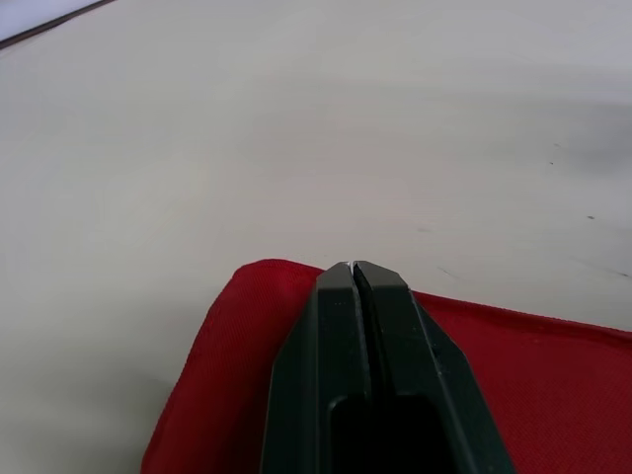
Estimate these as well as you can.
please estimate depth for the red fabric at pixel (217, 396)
about 0.08 meters
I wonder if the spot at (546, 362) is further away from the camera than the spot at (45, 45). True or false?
false
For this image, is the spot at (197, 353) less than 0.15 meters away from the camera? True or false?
true
